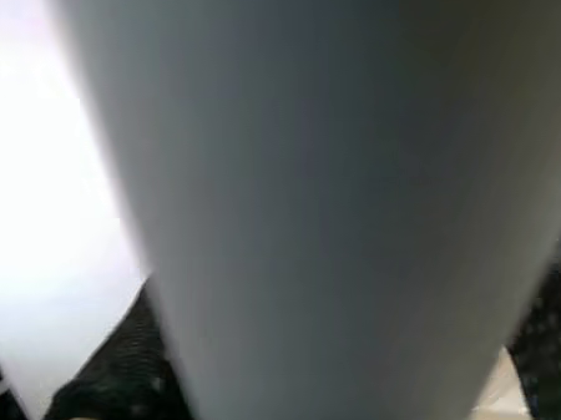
What depth would a depth sensor at the camera report for point (215, 89)? Use mm. Digits only. -> 46
Tell me the distance from the camera to point (137, 128). Use mm. Digits only. -> 54
How far away does point (415, 166) sit from the point where this was shot? Use mm. Digits only. -> 43
If I drew a straight line from point (436, 130) to point (193, 403), how long would it be? Use mm. Digits only. -> 44
Quick check: how far is point (415, 166) from point (137, 128)? Use mm. Digits only. -> 29
How much is the distance from point (443, 309) to point (292, 237)? Use mm. Digits only. -> 19
Check whether the distance from the camera to point (436, 130) exceeds 20 mm. -> yes
Let me know the depth of point (443, 309). Use mm. Digits only. -> 53
